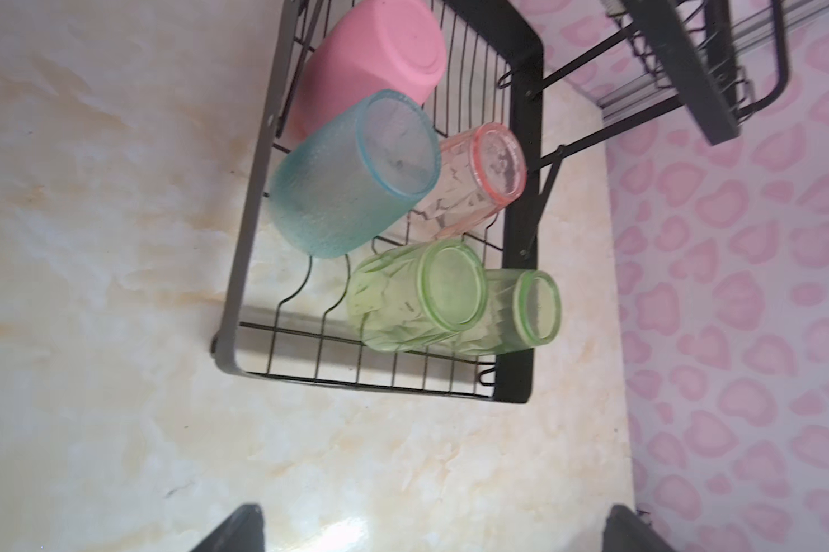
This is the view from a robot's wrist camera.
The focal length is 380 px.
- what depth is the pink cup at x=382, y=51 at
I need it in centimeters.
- It's roughly 22.7 centimeters from the lens.
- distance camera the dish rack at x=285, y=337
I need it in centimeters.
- 29.7 centimeters, roughly.
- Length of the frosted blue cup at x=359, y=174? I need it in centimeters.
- I'd put the frosted blue cup at x=359, y=174 at 12.6 centimeters.
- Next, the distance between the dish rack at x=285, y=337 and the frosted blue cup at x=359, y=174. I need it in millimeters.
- It comes to 150 millimeters.
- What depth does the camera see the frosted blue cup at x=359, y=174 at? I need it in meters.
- Around 0.203 meters.
